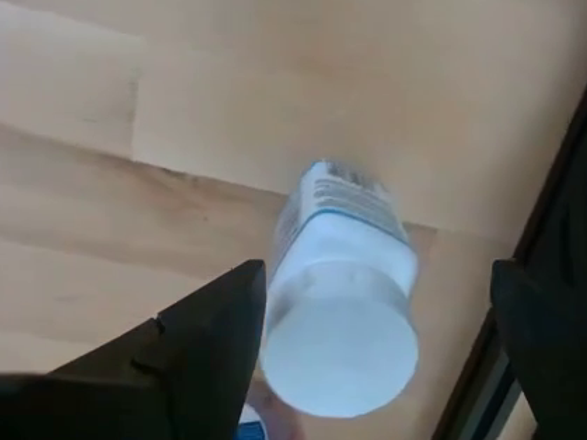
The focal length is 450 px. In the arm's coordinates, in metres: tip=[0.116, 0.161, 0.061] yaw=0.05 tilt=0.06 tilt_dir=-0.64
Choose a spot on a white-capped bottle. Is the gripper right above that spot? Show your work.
White-capped bottle: pixel (339, 355)
Going straight down, the gripper lands at: (377, 248)
Offset right in the image ≈ -0.011 m
Offset up in the image ≈ -0.020 m
Image right, in the arm's axes = (cos(yaw), sin(yaw)) = (cos(0.05), sin(0.05)) = (0.999, 0.050)
Image up, in the arm's axes = (-sin(yaw), cos(yaw)) = (-0.050, 0.999)
Move = offset right × image right + offset up × image up = -0.011 × (0.999, 0.050) + (-0.020) × (-0.050, 0.999) = (-0.010, -0.021) m
Goal = tip + move = (0.116, 0.161) + (-0.010, -0.021) = (0.106, 0.140) m
Distance to move = √((-0.010)² + (-0.021)²) = 0.023 m
Lined up (within 0.02 m)? 0.023 ≥ 0.02, so no
